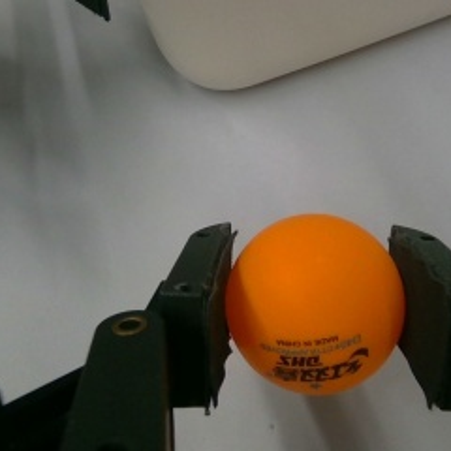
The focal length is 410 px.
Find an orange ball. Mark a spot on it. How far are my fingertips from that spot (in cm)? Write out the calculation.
Where the fingertips would meet: pixel (302, 249), depth ≈ 11.2 cm
Orange ball: pixel (316, 303), depth ≈ 7.4 cm
Ahead = object depth − fingertip depth = 7.4 − 11.2 = -3.8 cm
Right of the fingertips ≈ 0.0 cm
Down from the fingertips ≈ 0.8 cm
Total distance = √(ahead² + right² + down²) = √((-3.8)² + 0.0² + 0.8²) = 3.9 cm
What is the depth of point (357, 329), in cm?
7.5
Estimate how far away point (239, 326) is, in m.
0.08
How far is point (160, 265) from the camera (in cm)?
15.9
